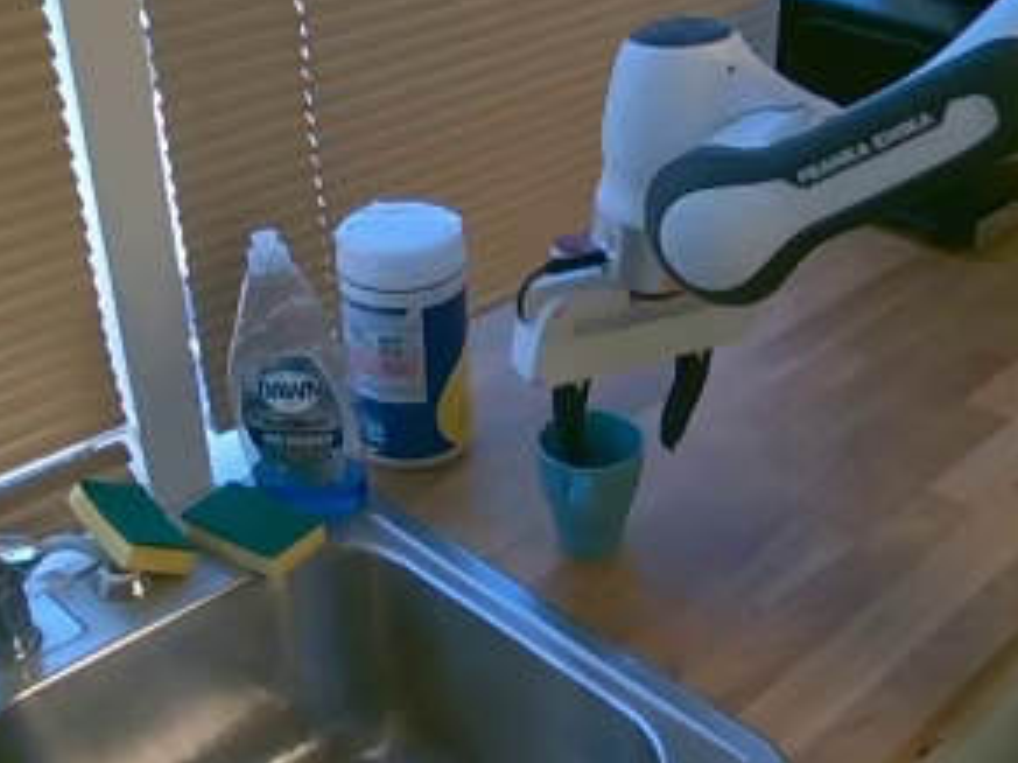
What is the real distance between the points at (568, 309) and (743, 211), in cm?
19.7
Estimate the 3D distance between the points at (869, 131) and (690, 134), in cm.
16.8
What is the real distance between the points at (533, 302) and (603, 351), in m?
0.071
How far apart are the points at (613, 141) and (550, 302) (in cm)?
11.8
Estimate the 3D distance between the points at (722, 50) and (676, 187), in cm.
12.2
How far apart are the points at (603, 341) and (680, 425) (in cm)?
13.4
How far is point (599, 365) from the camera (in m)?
1.019
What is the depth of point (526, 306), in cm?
97.7
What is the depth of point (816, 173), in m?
0.787
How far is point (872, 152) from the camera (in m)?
0.770
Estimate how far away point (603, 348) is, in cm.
101.2
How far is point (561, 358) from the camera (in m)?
0.998
